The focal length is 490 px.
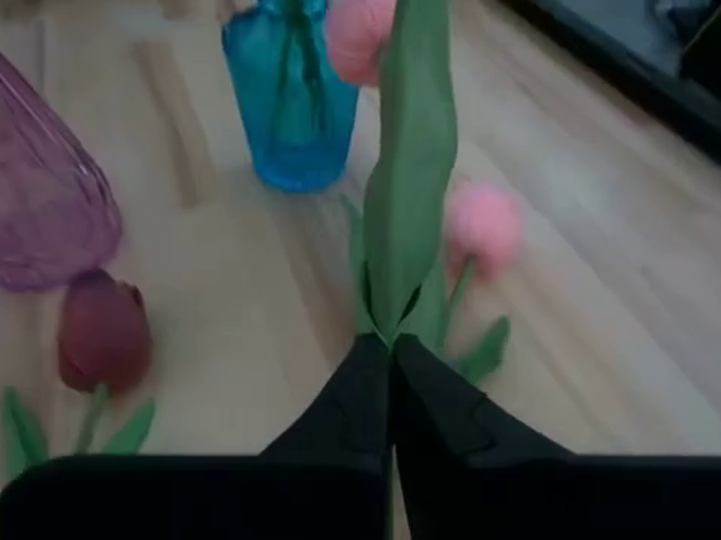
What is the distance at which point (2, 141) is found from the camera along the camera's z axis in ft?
0.575

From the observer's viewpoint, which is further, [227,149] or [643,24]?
[643,24]

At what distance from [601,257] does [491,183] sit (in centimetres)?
7.2

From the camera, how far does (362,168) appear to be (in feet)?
0.937

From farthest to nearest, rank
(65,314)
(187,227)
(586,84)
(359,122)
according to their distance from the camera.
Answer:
(586,84), (359,122), (187,227), (65,314)

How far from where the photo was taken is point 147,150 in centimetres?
28.5

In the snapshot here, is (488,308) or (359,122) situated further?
(359,122)

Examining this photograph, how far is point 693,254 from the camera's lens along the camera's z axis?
25.7 centimetres

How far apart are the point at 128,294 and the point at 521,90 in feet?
0.984

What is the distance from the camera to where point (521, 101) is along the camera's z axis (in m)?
0.345

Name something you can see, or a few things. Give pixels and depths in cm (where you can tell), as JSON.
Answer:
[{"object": "maroon tulip", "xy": [104, 330], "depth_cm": 17.5}, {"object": "pink tulip", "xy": [481, 225], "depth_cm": 23.0}, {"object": "leaf", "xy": [386, 306]}]

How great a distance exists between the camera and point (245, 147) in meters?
0.292

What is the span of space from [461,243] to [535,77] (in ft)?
0.675

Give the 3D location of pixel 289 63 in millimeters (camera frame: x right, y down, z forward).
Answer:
(-31, -89, 209)

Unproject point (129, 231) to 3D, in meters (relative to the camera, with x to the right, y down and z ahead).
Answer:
(-0.117, -0.019, 0.243)

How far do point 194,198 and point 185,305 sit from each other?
2.83 inches

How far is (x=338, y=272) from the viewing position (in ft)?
0.767

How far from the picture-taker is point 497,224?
23.1cm
